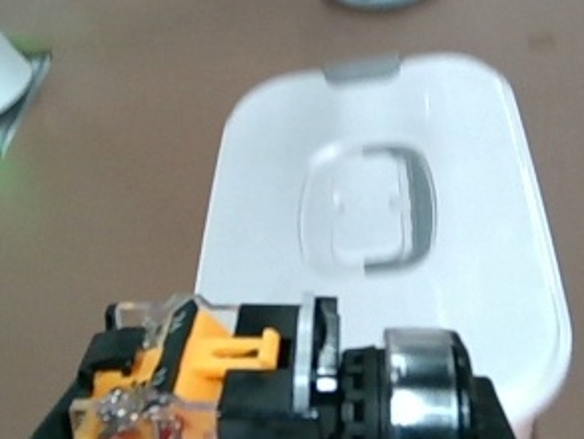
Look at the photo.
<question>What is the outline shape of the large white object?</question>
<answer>A rectangle with rounded corners</answer>
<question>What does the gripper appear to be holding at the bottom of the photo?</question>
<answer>It appears to be holding a component with black, orange, clear and shiny metal parts.</answer>
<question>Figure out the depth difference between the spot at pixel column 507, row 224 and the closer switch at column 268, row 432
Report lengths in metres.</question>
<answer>0.388</answer>
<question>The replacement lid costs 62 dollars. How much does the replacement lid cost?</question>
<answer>62 dollars</answer>
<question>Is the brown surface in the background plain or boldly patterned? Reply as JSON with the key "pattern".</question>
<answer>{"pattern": "plain"}</answer>
